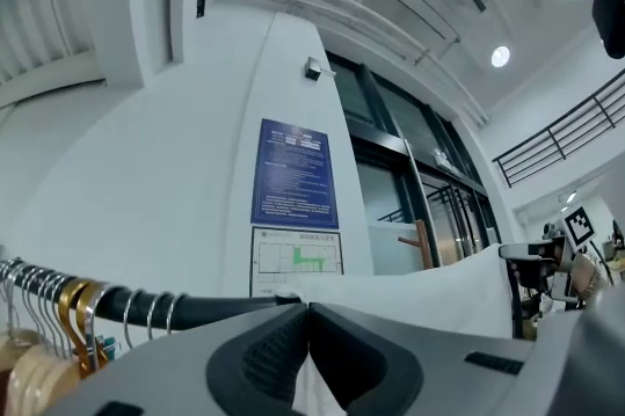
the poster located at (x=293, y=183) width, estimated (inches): 11.4
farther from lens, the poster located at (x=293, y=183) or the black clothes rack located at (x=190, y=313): poster
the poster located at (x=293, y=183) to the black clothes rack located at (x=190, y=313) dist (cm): 54.2
